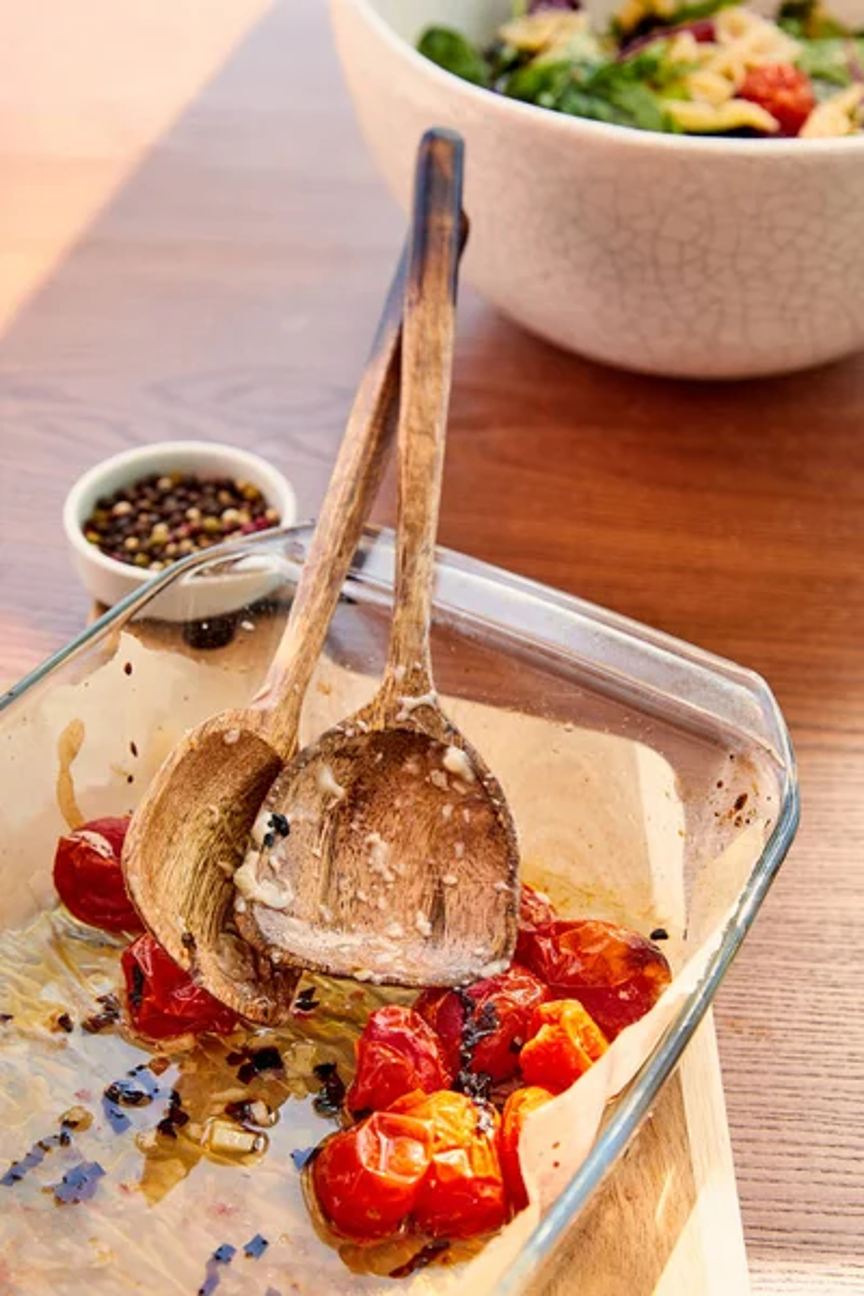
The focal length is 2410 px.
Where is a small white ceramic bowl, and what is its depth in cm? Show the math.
Location: (171, 461)
Endpoints: (70, 543), (294, 502)
Size in pixels = sqrt((294 - 70)^2 + (543 - 502)^2) = 228 px
Actual size: about 7.8 cm
Depth = focal length * actual size / size in pixels = 2410 * 7.8 / 228 = 82.4 cm
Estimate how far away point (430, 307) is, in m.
0.695
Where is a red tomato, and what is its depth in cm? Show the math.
Location: (459, 1165)
Endpoints: (446, 1091), (469, 1236)
Size in pixels = sqrt((469 - 446)^2 + (1236 - 1091)^2) = 147 px
Actual size: about 3.8 cm
Depth = focal length * actual size / size in pixels = 2410 * 3.8 / 147 = 62.3 cm
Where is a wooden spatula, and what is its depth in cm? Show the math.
Location: (398, 761)
Endpoints: (379, 975), (443, 132)
Size in pixels = sqrt((443 - 379)^2 + (975 - 132)^2) = 845 px
Actual size: about 24.0 cm
Depth = focal length * actual size / size in pixels = 2410 * 24.0 / 845 = 68.4 cm
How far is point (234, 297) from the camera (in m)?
0.971
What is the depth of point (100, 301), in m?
0.965
